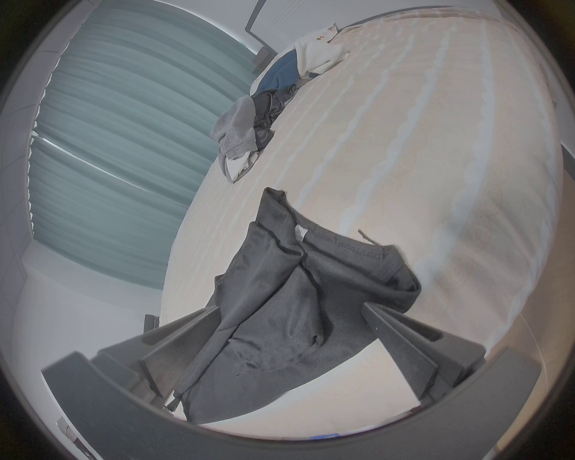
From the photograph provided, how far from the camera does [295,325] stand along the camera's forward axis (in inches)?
4.67

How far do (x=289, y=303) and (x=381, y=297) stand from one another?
0.081 m

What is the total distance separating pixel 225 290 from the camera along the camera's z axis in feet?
0.714

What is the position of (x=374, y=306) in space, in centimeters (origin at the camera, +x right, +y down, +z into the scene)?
(5.4, 4.7, 8.3)

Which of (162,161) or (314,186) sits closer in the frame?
(314,186)

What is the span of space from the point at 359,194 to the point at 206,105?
1642 millimetres

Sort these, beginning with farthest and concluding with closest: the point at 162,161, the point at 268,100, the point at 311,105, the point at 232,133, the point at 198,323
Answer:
the point at 162,161 > the point at 268,100 > the point at 232,133 > the point at 311,105 > the point at 198,323

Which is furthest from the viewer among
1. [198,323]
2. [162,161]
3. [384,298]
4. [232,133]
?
[162,161]

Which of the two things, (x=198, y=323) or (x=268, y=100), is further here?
(x=268, y=100)

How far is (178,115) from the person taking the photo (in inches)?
39.44

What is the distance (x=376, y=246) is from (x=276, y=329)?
117mm

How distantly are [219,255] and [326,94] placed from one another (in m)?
0.406

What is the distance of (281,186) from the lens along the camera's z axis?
23.5 cm

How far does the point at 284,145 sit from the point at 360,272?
0.896 ft

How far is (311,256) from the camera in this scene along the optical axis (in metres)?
0.136

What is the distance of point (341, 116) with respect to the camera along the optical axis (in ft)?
0.631

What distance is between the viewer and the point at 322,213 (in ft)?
0.526

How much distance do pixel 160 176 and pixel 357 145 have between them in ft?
5.871

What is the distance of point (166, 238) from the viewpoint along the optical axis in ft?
5.350

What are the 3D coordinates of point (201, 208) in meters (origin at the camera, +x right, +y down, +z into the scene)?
(-0.426, -0.109, 0.707)

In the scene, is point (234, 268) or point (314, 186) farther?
point (234, 268)

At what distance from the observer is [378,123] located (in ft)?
0.463

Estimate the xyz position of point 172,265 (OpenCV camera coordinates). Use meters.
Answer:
(-0.778, 0.238, 0.896)
